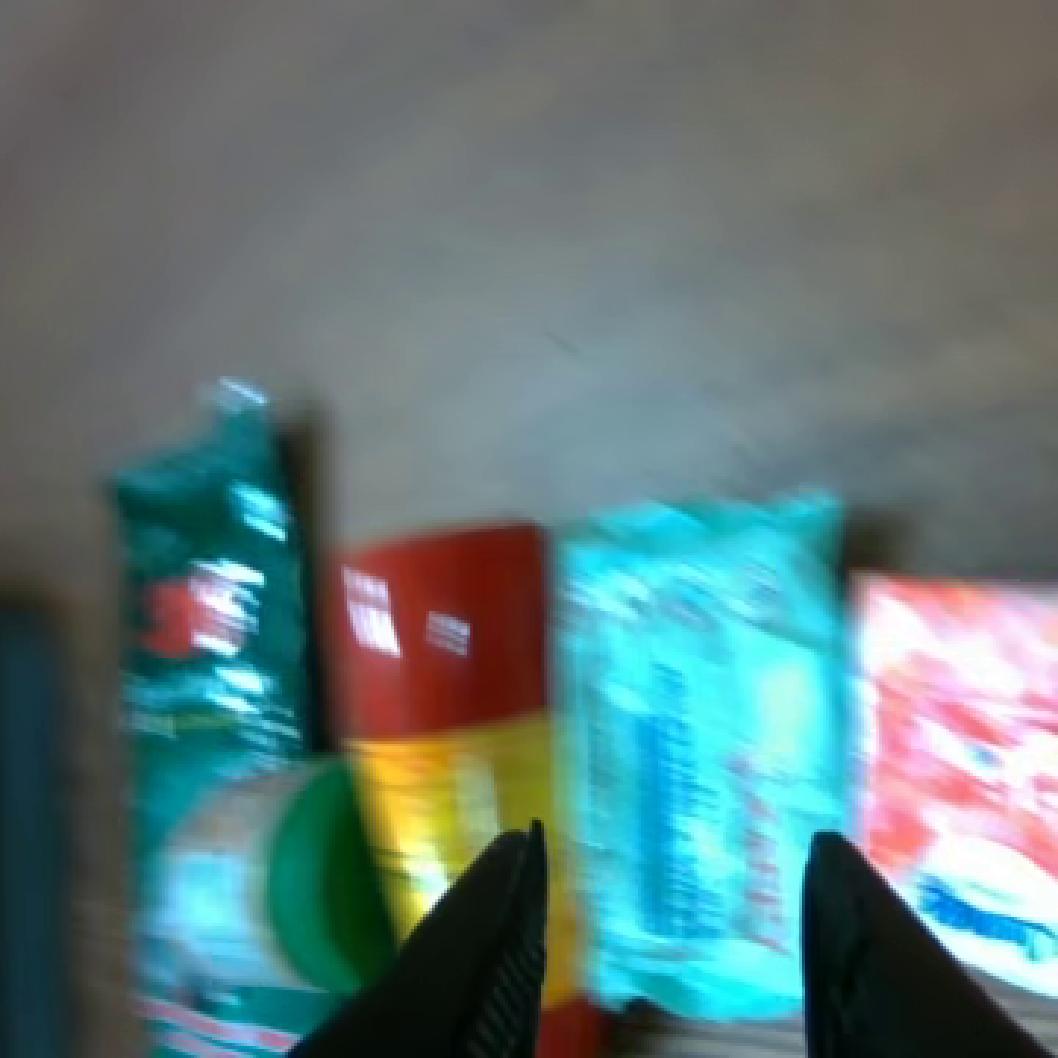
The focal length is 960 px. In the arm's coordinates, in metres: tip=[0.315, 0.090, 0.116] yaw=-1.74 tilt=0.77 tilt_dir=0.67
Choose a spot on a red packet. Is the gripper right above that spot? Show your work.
Red packet: at (1006, 665)
Spot straight below the gripper: (991, 742)
Error right in the picture: about 0.004 m
Error up in the picture: about 0.014 m
Picture right, in the arm's axes = (cos(yaw), sin(yaw)) = (cos(-1.74), sin(-1.74)) = (-0.168, -0.986)
Picture up, in the arm's axes = (-sin(yaw), cos(yaw)) = (0.986, -0.168)
Move = error right * picture right + error up * picture up = 0.004 * (-0.168, -0.986) + 0.014 * (0.986, -0.168) = (0.013, -0.006) m
Goal = tip + move = (0.315, 0.090) + (0.013, -0.006) = (0.328, 0.084) m
Distance to move = sqrt(0.013^2 + (-0.006)^2) = 0.014 m
Lined up (within 0.02 m)? 0.014 < 0.02, so yes
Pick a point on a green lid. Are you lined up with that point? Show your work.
Green lid: at (333, 927)
Spot straight below the gripper: (991, 742)
Error right in the picture: about -0.156 m
Error up in the picture: about -0.059 m
Picture right, in the arm's axes = (cos(yaw), sin(yaw)) = (cos(-1.74), sin(-1.74)) = (-0.168, -0.986)
Picture up, in the arm's axes = (-sin(yaw), cos(yaw)) = (0.986, -0.168)
Move = error right * picture right + error up * picture up = -0.156 * (-0.168, -0.986) + (-0.059) * (0.986, -0.168) = (-0.032, 0.164) m
Goal = tip + move = (0.315, 0.090) + (-0.032, 0.164) = (0.283, 0.254) m
Distance to move = sqrt((-0.032)^2 + 0.164^2) = 0.167 m
Lined up (within 0.02 m)? 0.167 >= 0.02, so no
